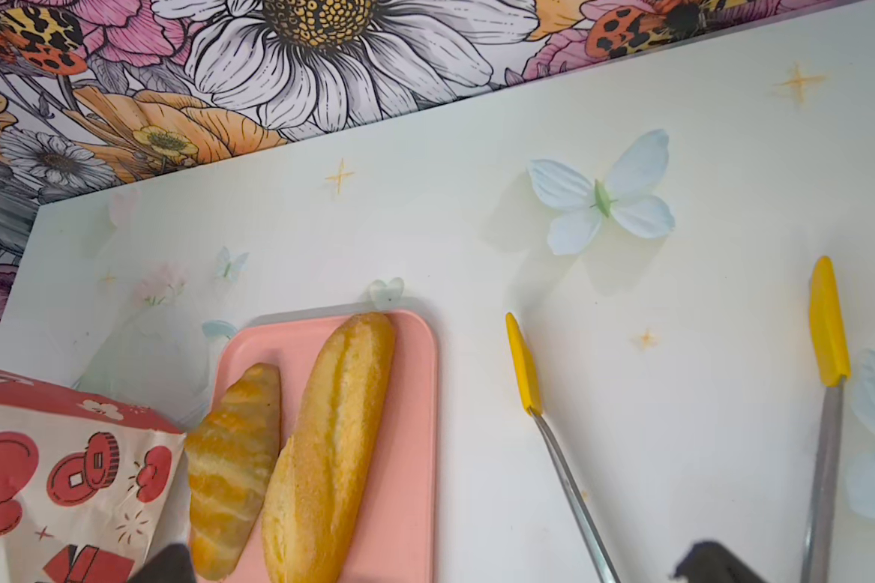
What is the lateral distance, with direction, from the gripper tips to the long loaf located at [321, 473] (cm)?

left 8.4 centimetres

How far forward along the tool axis does the long loaf located at [321, 473] sit relative to the gripper's fingertips (cm)?

18.9 centimetres

